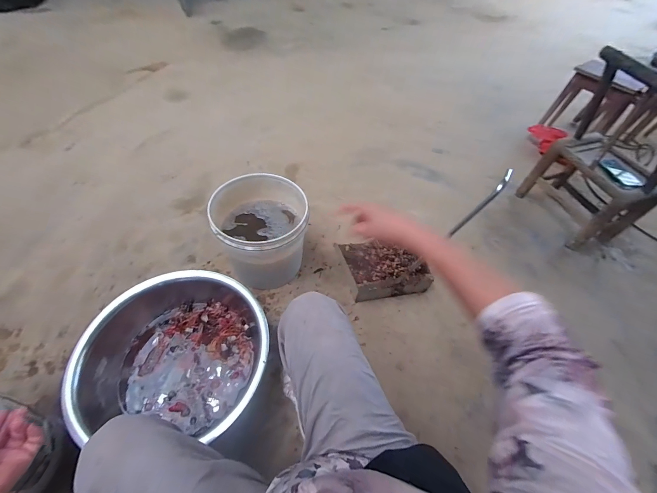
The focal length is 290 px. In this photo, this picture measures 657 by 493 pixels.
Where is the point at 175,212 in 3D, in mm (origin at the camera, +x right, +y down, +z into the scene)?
(-659, -148, 1246)

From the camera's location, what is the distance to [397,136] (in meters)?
1.539

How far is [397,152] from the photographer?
4.938 ft

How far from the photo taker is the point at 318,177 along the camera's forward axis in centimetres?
143.7

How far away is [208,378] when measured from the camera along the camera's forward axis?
81.9 cm

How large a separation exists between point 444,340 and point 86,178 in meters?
1.695

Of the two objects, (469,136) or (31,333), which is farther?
(469,136)

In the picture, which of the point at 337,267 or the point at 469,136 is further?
the point at 469,136

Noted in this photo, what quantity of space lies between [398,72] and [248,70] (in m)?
1.229

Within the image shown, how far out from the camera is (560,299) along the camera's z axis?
3.781ft

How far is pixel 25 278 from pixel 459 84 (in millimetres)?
2928

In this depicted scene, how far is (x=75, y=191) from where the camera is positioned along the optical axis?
4.274 ft

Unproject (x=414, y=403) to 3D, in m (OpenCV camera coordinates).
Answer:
(0.250, 0.456, 0.840)

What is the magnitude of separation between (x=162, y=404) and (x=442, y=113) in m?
2.449

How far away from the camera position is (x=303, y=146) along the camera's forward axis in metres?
1.550

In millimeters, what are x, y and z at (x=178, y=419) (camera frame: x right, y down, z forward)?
(-383, 443, 741)

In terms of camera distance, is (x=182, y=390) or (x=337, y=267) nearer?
(x=182, y=390)

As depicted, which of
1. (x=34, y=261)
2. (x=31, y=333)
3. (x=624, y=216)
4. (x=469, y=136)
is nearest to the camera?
(x=31, y=333)

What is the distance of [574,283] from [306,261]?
1.067 meters

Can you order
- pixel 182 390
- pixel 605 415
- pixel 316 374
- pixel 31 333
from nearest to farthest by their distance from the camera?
pixel 605 415 → pixel 316 374 → pixel 182 390 → pixel 31 333

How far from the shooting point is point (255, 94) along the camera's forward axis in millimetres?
2084

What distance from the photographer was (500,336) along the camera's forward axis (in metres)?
0.317

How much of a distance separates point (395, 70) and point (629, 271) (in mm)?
2135
